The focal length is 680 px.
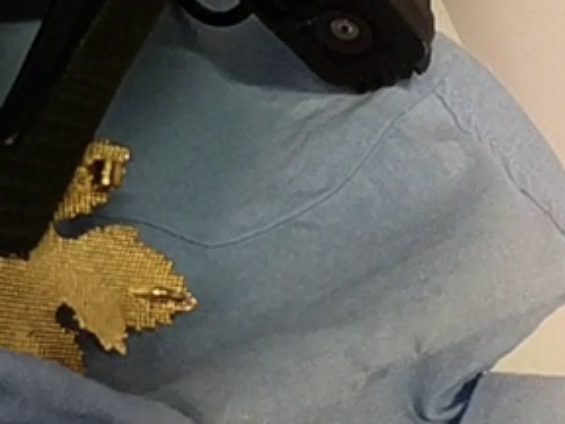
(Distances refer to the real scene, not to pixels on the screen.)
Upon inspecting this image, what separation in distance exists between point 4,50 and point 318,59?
82mm

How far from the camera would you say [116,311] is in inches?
4.39

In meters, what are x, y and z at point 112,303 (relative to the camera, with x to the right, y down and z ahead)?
(-0.028, 0.016, 0.111)

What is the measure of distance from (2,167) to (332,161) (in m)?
0.10

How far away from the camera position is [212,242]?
15.5cm

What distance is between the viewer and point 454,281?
0.509 feet

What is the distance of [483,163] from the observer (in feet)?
0.57

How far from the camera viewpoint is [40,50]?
101 mm

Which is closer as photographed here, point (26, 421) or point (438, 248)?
point (26, 421)

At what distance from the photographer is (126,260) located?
0.376 ft

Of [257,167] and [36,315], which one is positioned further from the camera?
[257,167]

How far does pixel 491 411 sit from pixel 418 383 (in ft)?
0.08

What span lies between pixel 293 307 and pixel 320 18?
68mm

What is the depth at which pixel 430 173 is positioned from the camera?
0.554 ft

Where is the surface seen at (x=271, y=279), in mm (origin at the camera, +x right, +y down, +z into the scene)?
(-2, 16, 156)

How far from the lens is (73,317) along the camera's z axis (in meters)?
0.11

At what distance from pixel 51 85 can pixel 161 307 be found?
45mm

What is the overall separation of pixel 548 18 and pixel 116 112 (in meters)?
0.28

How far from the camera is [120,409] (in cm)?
10.1

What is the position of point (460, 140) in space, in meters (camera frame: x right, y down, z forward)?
(0.047, -0.018, 0.174)

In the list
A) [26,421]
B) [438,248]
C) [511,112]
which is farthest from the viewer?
[511,112]

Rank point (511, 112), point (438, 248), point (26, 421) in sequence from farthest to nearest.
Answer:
point (511, 112)
point (438, 248)
point (26, 421)

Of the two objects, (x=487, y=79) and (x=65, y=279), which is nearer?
(x=65, y=279)
